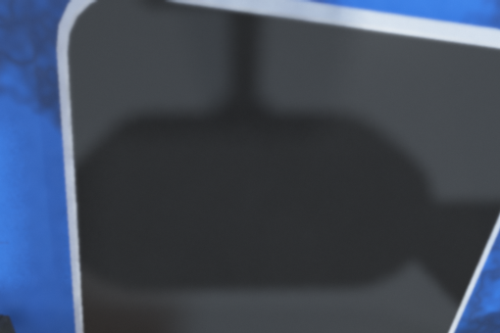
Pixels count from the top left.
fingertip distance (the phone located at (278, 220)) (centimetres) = 2.9
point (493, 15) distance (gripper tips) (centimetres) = 6.9
